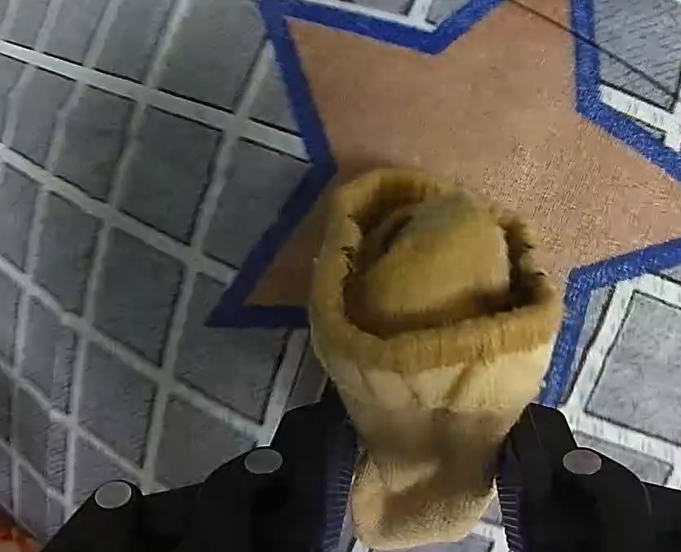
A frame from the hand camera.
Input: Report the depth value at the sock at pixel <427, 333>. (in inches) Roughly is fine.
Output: 3 inches.
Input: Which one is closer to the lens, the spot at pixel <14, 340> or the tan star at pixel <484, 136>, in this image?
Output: The tan star at pixel <484, 136>.
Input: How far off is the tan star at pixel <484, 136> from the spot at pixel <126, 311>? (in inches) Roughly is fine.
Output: 5 inches.
